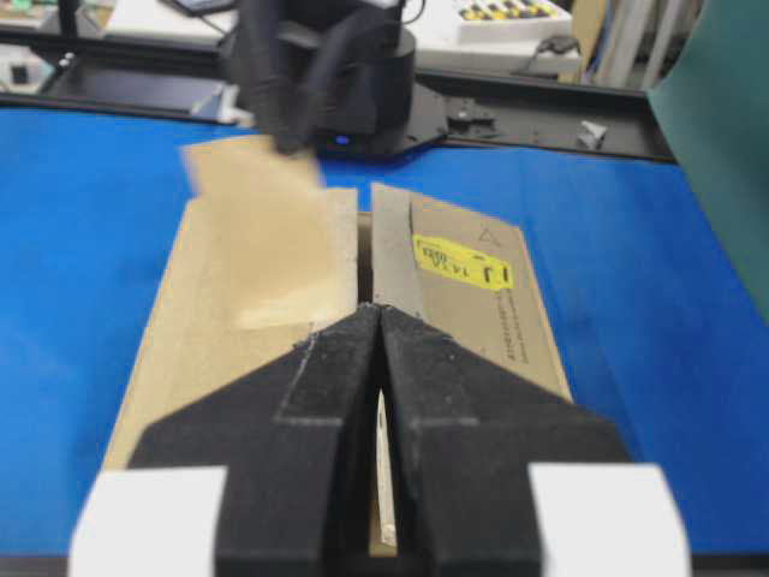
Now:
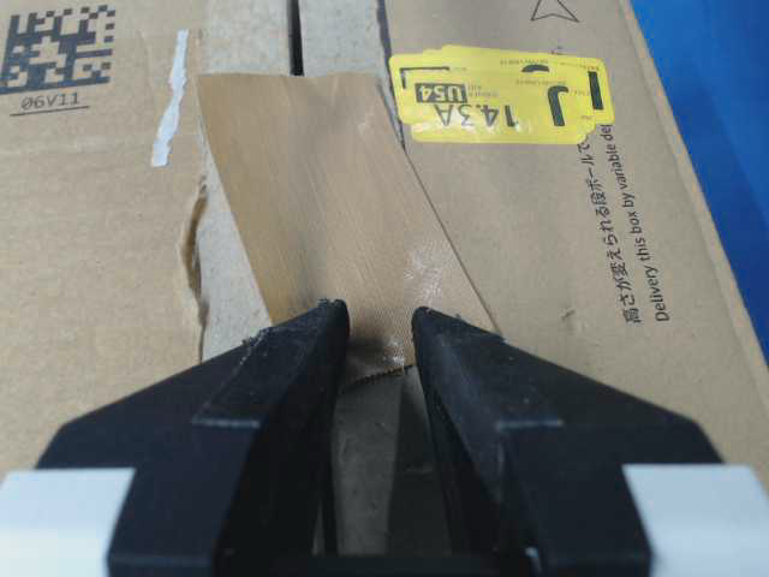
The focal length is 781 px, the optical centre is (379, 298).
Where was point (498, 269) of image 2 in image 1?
[451, 327]
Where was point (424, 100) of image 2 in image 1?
[427, 255]
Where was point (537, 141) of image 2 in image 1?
[476, 285]
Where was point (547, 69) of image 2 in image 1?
[484, 259]
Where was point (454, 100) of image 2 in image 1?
[441, 258]
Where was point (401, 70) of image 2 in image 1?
[418, 241]
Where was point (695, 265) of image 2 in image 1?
[543, 345]
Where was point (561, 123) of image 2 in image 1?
[488, 281]
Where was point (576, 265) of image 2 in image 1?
[488, 333]
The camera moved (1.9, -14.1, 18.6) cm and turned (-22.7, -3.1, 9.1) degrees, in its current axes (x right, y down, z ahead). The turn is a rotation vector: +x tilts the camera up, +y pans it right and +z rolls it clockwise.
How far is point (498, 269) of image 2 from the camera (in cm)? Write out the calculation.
Same point in image 1: (451, 327)
Lens distortion: small
Corrected for the turn = (451, 327) rotated by (22.7, 3.1, -9.1) degrees = (479, -12)
Shift in y = -12 - 269 = -281 px
Pixels from centre = -12 - 298 = -310 px
Depth = (focal length * move down - pixels from centre * move ahead) / shift = (781 * (-14.1) - (-310) * 18.6) / (-281) = (-11012.1 - (-5766)) / (-281) = -5246.1 / (-281) = 18.7 cm
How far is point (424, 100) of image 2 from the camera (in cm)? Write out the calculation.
Same point in image 1: (427, 255)
Lens distortion: small
Corrected for the turn = (427, 255) rotated by (22.7, 3.1, -9.1) degrees = (443, -92)
Shift in y = -92 - 100 = -192 px
Pixels from centre = -92 - 298 = -390 px
Depth = (focal length * move down - pixels from centre * move ahead) / shift = (781 * (-14.1) - (-390) * 18.6) / (-192) = (-11012.1 - (-7254)) / (-192) = -3758.1 / (-192) = 19.6 cm
